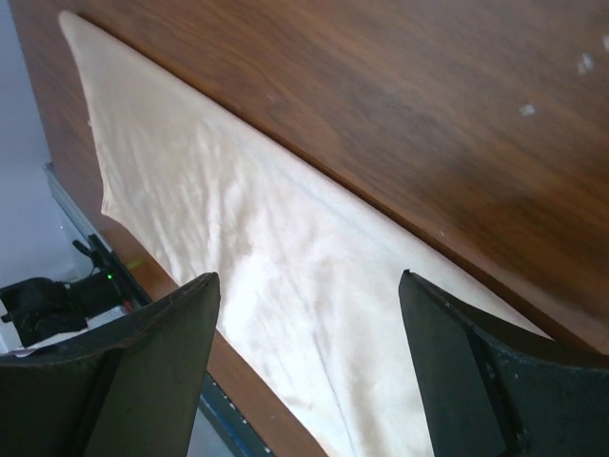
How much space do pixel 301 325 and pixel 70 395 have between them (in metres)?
0.225

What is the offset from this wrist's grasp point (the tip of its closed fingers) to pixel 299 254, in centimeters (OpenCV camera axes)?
(-0.7, -0.5, 9.7)

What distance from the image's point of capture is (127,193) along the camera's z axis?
0.437m

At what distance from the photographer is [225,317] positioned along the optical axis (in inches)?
14.57

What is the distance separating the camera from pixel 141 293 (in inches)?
21.52

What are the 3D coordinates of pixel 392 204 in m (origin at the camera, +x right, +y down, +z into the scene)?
(0.039, -0.015, 0.181)

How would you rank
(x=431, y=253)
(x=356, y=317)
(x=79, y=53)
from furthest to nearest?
(x=79, y=53) → (x=356, y=317) → (x=431, y=253)

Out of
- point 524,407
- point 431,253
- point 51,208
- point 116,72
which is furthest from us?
point 51,208

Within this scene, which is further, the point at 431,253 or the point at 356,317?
the point at 356,317

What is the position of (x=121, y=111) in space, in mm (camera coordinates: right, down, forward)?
(-186, -119, 361)

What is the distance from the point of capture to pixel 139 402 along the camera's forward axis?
81 millimetres

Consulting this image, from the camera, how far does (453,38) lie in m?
0.135

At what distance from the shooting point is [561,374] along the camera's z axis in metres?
0.053

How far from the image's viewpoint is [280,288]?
27.9 centimetres

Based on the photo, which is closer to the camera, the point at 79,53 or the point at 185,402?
the point at 185,402

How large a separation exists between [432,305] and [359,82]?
0.108 m

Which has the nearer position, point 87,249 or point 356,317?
point 356,317

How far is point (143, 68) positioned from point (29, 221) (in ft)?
2.054

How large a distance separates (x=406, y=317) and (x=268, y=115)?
0.466ft

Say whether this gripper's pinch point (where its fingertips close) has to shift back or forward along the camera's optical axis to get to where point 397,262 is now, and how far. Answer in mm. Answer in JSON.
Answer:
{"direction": "forward", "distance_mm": 41}

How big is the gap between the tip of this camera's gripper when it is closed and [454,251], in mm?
68

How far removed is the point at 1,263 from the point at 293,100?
84.0 centimetres

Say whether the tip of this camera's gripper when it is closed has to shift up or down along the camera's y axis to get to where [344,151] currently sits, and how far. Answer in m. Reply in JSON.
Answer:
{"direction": "up", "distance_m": 0.059}

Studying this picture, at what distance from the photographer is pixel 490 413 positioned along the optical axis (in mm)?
74

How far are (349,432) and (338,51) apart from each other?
0.855 feet

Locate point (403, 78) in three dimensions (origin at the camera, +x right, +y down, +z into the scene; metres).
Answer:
(0.038, -0.064, 0.153)

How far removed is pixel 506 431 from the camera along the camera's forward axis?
0.225ft
